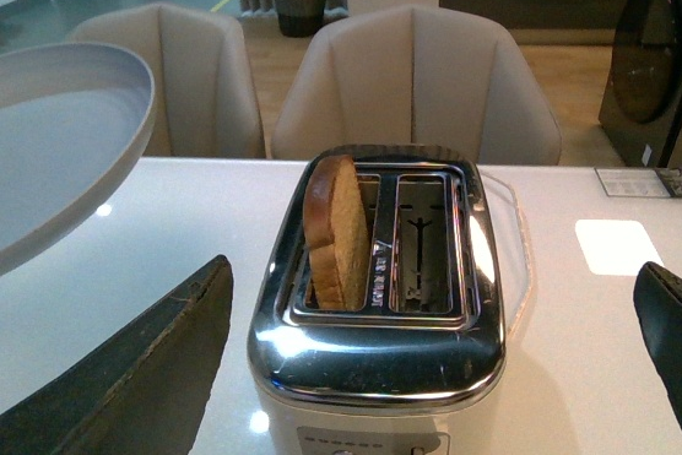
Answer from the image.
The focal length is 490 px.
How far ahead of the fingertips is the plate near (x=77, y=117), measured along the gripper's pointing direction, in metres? 0.223m
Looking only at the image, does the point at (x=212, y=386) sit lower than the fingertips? yep
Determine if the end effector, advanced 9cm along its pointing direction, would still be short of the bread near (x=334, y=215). yep
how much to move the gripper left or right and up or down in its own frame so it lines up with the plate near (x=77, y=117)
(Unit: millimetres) left by 221mm; down by 65mm
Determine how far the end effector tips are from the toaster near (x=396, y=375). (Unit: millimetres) 178mm
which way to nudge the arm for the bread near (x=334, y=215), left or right left
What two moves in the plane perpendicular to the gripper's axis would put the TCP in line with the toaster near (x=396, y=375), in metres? left by 0.006m; down by 0.153m
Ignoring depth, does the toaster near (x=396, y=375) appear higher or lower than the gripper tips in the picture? lower
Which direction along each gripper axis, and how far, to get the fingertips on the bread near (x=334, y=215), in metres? left by 0.046m; down by 0.115m; forward by 0.181m
